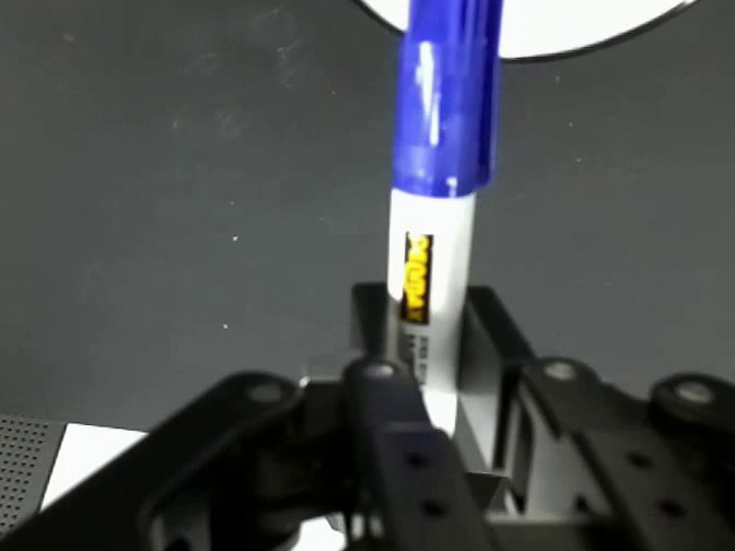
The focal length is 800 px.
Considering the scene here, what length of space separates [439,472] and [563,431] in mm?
22

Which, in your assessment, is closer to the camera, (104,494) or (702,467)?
(104,494)

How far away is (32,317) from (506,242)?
0.832 ft

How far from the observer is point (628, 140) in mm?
316

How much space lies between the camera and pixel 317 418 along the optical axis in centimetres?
12.5

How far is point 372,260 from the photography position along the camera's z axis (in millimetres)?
377

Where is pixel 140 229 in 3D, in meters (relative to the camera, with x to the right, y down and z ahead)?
(-0.106, -0.022, 0.365)

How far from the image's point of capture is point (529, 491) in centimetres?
13.0

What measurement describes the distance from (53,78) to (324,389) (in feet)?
0.736

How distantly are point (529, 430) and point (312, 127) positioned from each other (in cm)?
21.2

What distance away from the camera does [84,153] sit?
329 millimetres

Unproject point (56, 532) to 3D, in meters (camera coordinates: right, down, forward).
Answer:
(-0.035, 0.029, 0.089)

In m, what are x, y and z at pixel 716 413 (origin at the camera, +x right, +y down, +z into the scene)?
(0.049, 0.020, 0.122)

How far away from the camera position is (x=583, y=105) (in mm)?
304

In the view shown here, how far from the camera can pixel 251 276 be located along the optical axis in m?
0.388

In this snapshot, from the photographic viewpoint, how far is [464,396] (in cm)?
16.3

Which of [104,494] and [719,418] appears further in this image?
[719,418]

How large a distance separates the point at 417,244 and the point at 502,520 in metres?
0.065

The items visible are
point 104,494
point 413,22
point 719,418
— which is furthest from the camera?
point 413,22

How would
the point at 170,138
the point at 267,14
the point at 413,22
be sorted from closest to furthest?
the point at 413,22
the point at 267,14
the point at 170,138

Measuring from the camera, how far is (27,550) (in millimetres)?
86

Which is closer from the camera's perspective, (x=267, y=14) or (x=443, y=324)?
(x=443, y=324)

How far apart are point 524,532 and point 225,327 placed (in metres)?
0.338
